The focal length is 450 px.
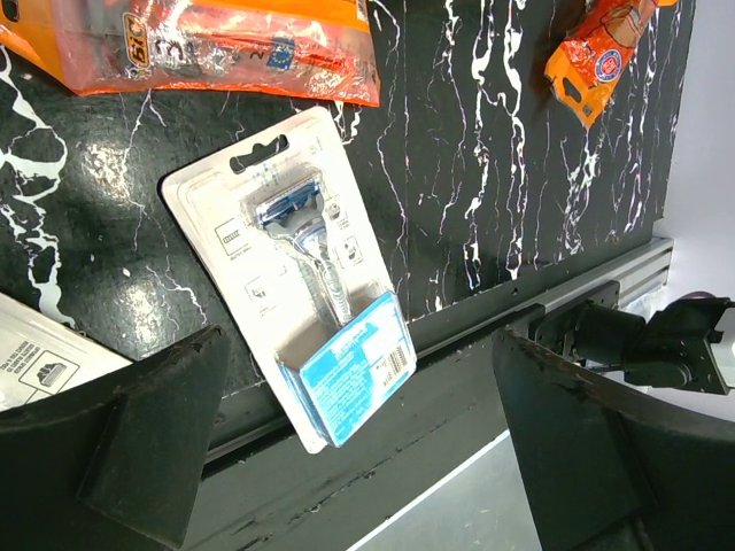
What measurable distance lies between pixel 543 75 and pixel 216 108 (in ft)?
0.965

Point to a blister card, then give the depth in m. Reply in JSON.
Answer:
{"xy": [303, 300], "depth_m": 0.265}

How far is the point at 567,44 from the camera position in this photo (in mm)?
365

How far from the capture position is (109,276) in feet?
0.653

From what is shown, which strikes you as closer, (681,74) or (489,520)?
(489,520)

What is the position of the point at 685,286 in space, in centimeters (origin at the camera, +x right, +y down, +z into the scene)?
(50.2, 1.1, 70.4)

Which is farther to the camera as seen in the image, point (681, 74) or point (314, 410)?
point (681, 74)

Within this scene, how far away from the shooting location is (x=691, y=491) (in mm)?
60

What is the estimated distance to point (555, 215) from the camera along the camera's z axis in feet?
1.454

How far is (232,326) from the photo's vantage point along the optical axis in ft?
0.798

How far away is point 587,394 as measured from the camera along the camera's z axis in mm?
91

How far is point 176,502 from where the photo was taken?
107mm

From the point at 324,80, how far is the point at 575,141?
31.2 cm

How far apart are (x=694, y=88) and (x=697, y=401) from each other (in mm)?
461

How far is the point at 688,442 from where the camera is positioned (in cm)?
6.1

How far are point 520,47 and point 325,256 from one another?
0.246 meters

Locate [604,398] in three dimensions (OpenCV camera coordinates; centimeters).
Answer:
(4.7, 2.4, 8.8)

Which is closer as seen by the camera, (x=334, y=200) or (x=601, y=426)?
(x=601, y=426)
